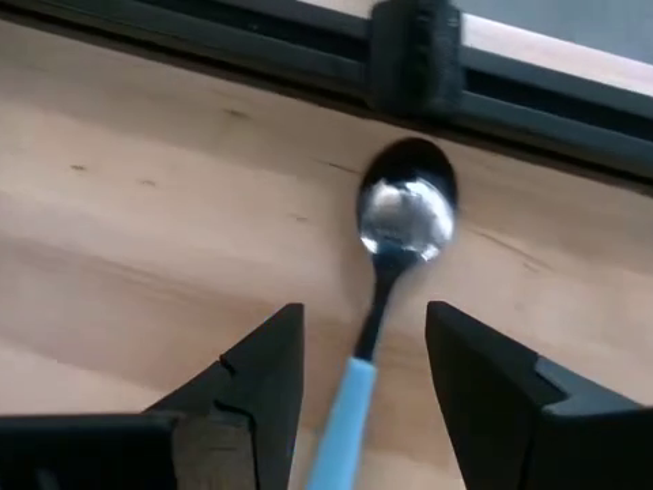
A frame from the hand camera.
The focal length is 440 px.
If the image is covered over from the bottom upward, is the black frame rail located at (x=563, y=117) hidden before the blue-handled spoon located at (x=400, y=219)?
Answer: no
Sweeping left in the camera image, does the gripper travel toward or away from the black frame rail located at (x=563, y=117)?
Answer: away from
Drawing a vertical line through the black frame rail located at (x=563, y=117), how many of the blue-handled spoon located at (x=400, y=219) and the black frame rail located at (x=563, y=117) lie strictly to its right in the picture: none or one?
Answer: none
